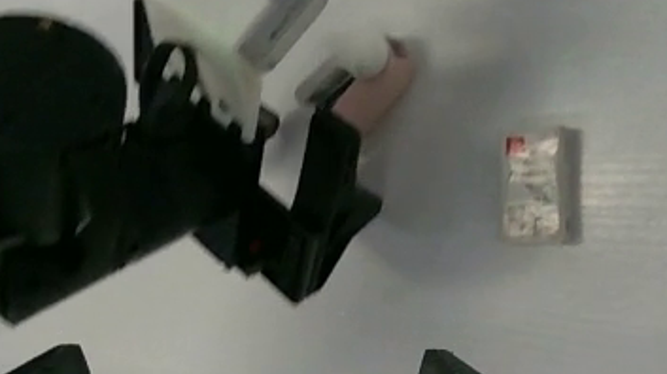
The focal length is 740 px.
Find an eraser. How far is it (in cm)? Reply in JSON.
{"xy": [537, 182], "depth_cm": 34.3}
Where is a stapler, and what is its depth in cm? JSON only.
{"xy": [378, 80], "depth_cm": 38.4}
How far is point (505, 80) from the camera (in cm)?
36.5
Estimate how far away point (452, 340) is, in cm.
38.8
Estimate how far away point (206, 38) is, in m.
0.27
